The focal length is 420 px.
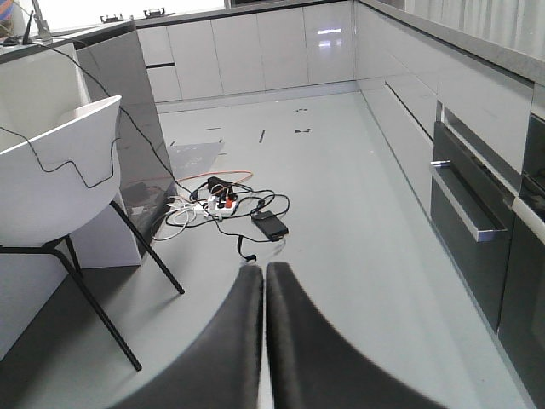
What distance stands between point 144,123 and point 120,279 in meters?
0.705

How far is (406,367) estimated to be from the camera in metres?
1.166

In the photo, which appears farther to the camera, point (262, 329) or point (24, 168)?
point (24, 168)

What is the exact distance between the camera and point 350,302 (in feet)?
4.656

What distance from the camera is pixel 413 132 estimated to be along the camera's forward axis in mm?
1836

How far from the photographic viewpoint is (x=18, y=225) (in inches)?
42.55

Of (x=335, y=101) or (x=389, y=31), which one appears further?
(x=335, y=101)

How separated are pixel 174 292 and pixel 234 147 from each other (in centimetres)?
149.9

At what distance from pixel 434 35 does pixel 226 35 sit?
8.555 ft

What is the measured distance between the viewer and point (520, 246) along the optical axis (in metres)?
0.927

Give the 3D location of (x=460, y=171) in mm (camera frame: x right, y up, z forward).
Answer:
(589, 49, 1262)

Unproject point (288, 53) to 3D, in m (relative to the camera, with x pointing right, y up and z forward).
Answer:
(0.221, 1.181, 3.687)

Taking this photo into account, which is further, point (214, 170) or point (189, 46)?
point (189, 46)

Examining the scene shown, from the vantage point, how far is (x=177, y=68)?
3.831m

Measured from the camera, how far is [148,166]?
1981mm

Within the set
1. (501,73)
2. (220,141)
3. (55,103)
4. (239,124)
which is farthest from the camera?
(239,124)

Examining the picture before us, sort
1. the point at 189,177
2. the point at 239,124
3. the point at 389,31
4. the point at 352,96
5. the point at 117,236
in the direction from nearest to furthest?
the point at 117,236 < the point at 389,31 < the point at 189,177 < the point at 239,124 < the point at 352,96

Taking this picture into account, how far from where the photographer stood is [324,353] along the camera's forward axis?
0.241 feet

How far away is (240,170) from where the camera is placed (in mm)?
2549

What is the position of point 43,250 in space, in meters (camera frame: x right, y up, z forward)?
(-0.619, -0.175, 1.191)

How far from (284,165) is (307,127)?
0.678 metres

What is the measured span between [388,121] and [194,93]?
2.089 m

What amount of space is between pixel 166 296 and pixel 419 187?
45.92 inches
